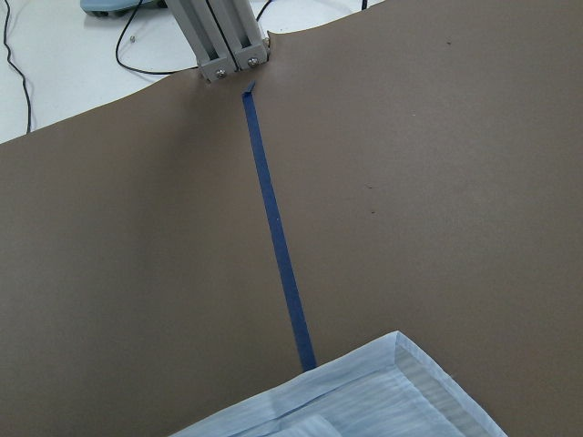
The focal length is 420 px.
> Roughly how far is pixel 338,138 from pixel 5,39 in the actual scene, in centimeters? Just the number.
73.1
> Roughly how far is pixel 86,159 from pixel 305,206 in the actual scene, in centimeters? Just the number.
23.4
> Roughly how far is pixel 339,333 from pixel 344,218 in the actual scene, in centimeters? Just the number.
8.6
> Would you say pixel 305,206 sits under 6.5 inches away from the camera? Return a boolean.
False
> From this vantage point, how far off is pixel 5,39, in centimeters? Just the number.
75.4
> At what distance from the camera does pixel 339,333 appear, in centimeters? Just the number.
28.1
